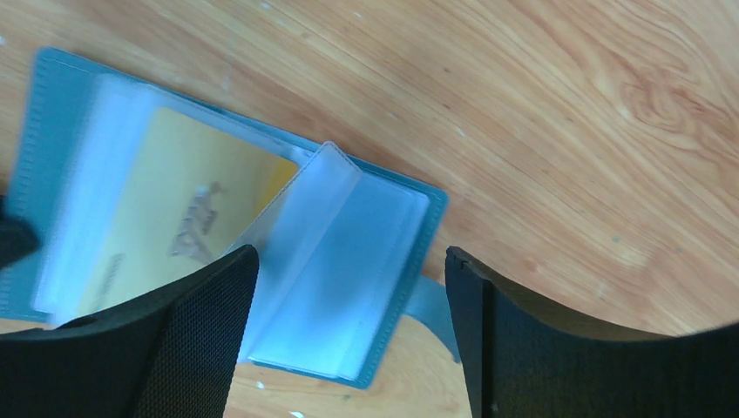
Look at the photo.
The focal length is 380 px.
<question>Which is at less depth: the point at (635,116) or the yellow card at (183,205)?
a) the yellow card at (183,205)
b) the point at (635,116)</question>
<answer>a) the yellow card at (183,205)</answer>
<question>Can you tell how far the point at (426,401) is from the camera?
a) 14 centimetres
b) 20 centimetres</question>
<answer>b) 20 centimetres</answer>
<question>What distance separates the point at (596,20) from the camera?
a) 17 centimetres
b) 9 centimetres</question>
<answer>a) 17 centimetres</answer>
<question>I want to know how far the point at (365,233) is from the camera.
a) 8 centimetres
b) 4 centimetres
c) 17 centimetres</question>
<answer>c) 17 centimetres</answer>
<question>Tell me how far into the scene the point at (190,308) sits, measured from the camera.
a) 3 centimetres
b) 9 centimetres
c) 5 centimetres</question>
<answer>b) 9 centimetres</answer>
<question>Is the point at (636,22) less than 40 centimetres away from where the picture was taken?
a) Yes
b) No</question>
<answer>a) Yes</answer>
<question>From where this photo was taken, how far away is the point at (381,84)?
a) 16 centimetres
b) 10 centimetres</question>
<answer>a) 16 centimetres</answer>
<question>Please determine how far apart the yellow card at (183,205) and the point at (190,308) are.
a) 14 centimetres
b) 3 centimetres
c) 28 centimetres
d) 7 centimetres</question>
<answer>d) 7 centimetres</answer>
